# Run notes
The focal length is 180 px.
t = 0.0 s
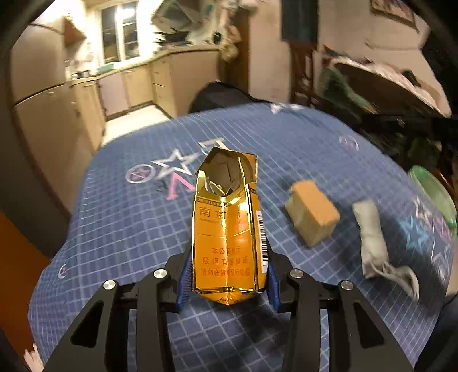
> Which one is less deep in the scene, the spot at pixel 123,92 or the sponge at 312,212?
the sponge at 312,212
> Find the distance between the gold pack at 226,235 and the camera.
approx. 10.2 cm
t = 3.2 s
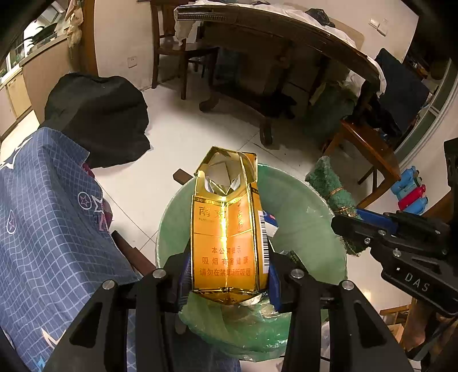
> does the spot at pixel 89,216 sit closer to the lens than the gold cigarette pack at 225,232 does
no
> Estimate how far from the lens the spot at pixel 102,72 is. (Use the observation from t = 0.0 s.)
approx. 167.1 cm
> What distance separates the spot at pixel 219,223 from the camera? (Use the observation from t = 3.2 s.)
approx. 10.5 cm
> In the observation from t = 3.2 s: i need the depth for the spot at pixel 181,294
approx. 6.8 cm
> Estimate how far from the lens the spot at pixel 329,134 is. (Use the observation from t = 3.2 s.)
approx. 108.2 cm
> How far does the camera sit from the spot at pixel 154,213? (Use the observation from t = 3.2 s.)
approx. 68.3 cm
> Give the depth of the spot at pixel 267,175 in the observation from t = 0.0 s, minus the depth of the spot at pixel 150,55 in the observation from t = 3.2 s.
-82.2 cm
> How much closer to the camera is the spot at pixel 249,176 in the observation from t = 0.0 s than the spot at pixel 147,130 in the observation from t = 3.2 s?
83.2 cm
